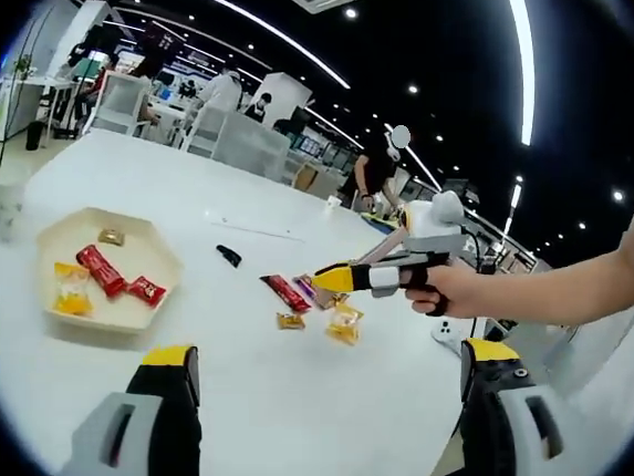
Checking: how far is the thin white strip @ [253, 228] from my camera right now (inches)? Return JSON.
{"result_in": 21.6}
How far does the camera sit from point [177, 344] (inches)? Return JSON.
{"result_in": 7.5}
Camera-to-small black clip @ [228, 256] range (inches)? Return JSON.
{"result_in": 14.9}
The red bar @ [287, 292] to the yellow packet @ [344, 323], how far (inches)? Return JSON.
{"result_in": 4.1}
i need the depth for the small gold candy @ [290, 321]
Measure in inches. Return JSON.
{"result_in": 12.4}
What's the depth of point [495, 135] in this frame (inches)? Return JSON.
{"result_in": 112.5}
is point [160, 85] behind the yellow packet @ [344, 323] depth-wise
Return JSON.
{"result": true}
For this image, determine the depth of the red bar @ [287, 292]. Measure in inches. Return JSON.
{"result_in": 14.4}
